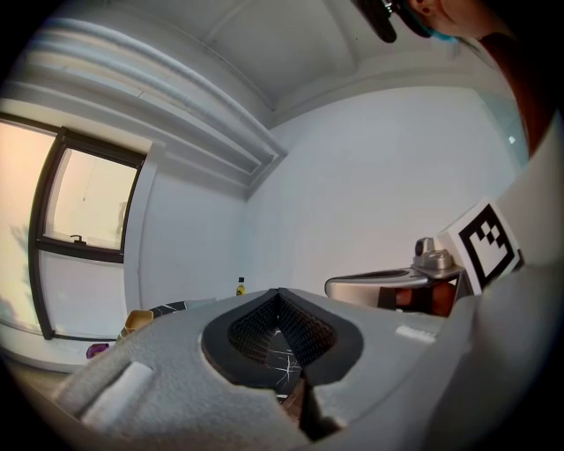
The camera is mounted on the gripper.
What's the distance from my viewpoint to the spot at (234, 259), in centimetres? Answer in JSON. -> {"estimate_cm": 134.2}
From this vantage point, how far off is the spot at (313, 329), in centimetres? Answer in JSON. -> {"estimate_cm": 6.1}
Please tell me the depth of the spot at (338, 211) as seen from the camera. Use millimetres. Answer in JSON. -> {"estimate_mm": 880}
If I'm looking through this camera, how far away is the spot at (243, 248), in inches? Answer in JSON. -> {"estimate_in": 54.9}
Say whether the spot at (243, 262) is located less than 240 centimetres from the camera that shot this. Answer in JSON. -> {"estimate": true}
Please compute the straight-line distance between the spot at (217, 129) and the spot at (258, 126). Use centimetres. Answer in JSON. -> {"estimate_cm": 35.1}
